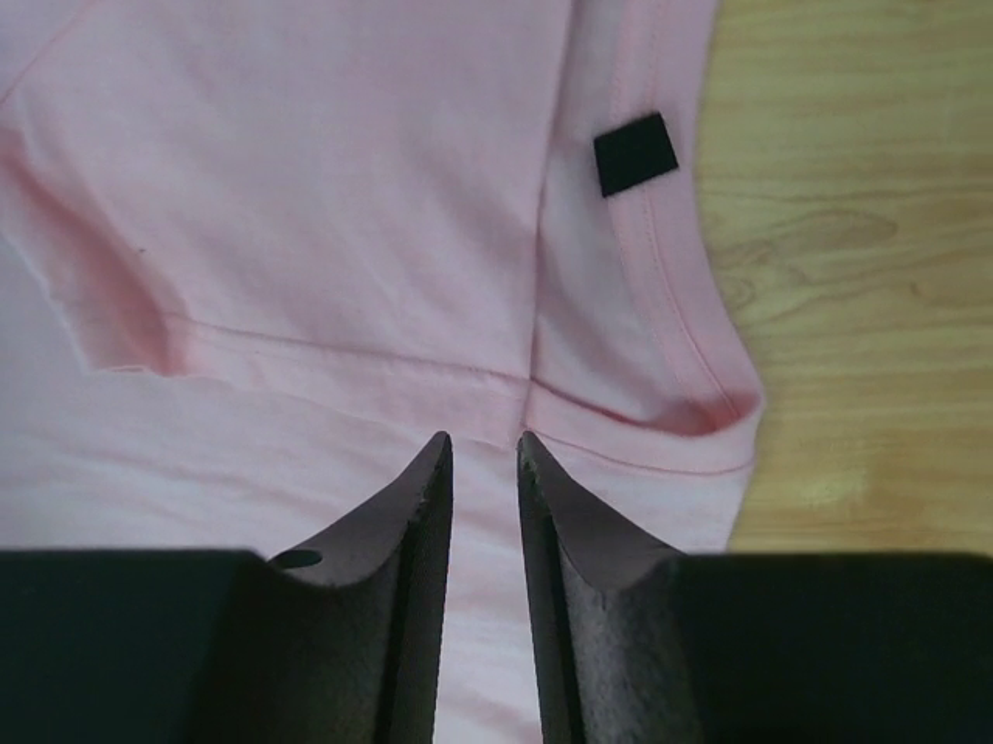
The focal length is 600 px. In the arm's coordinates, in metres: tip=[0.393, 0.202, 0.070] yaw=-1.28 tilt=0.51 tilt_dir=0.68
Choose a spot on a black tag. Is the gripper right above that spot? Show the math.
Black tag: pixel (636, 154)
Going straight down, the gripper lands at: (518, 375)
Offset right in the image ~ 0.031 m
Offset up in the image ~ 0.067 m
Image right, in the arm's axes = (cos(yaw), sin(yaw)) = (cos(-1.28), sin(-1.28)) = (0.287, -0.958)
Image up, in the arm's axes = (-sin(yaw), cos(yaw)) = (0.958, 0.287)
Move = offset right * image right + offset up * image up = 0.031 * (0.287, -0.958) + 0.067 * (0.958, 0.287) = (0.073, -0.010) m
Target = tip + move = (0.393, 0.202) + (0.073, -0.010) = (0.466, 0.192) m
Distance to move = sqrt(0.073**2 + (-0.010)**2) = 0.074 m
Lined up (within 0.02 m)? 0.074 >= 0.02, so no
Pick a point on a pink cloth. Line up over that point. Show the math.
Pink cloth: pixel (332, 205)
Going straight down, the gripper lands at: (518, 375)
Offset right in the image ~ -0.058 m
Offset up in the image ~ 0.052 m
Image right, in the arm's axes = (cos(yaw), sin(yaw)) = (cos(-1.28), sin(-1.28)) = (0.287, -0.958)
Image up, in the arm's axes = (-sin(yaw), cos(yaw)) = (0.958, 0.287)
Move = offset right * image right + offset up * image up = -0.058 * (0.287, -0.958) + 0.052 * (0.958, 0.287) = (0.033, 0.070) m
Target = tip + move = (0.393, 0.202) + (0.033, 0.070) = (0.426, 0.272) m
Distance to move = sqrt(0.033**2 + 0.070**2) = 0.077 m
Lined up already (within 0.02 m)? 0.077 >= 0.02, so no
